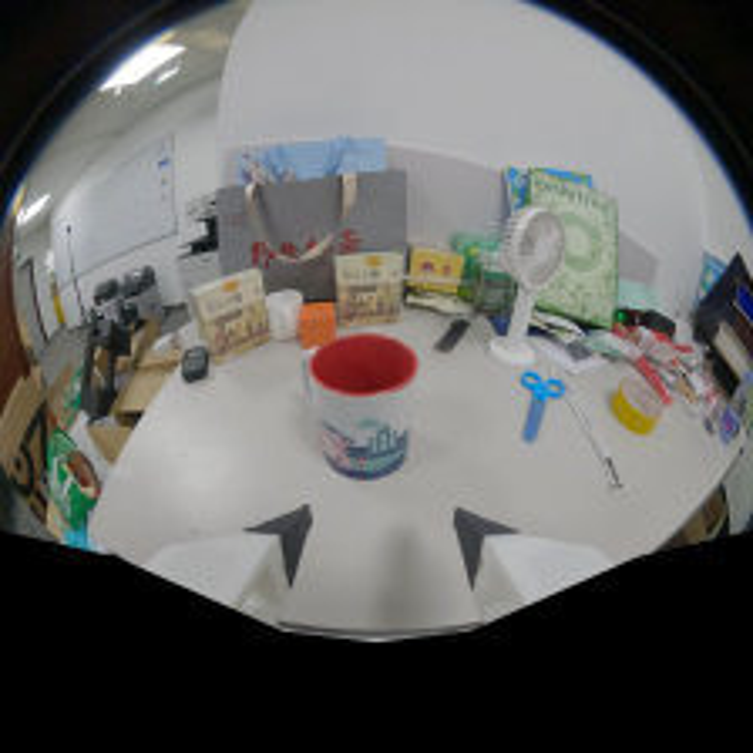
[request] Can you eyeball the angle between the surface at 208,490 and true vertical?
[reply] about 90°
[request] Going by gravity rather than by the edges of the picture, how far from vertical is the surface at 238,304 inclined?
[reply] about 1°
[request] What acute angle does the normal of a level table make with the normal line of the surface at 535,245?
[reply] about 81°
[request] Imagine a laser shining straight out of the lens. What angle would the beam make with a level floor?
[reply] about 37°
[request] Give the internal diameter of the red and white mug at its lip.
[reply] about 75 millimeters
